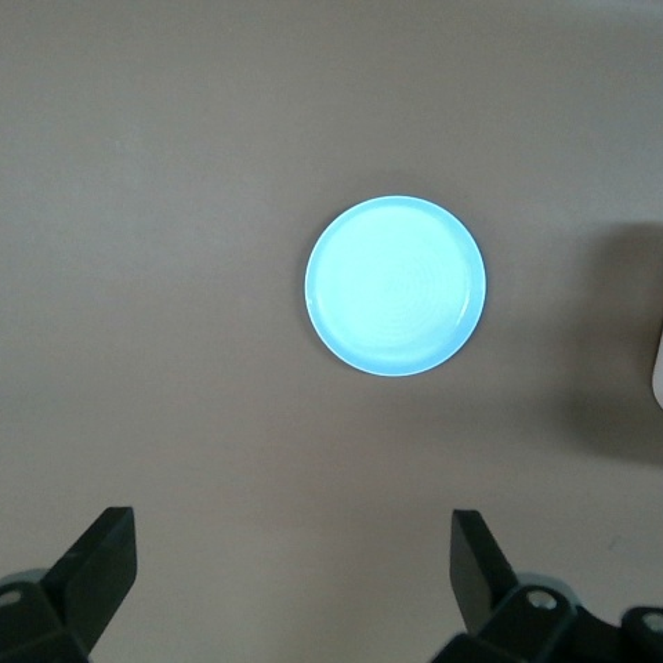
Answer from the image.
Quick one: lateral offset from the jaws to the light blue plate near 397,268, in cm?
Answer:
Right: 8.4 cm
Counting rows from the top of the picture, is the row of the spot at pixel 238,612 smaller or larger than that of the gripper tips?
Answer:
Larger
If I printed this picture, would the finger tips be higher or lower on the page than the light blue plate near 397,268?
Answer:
Lower
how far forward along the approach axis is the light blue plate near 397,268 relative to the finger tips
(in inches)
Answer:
Approx. 16.1 in
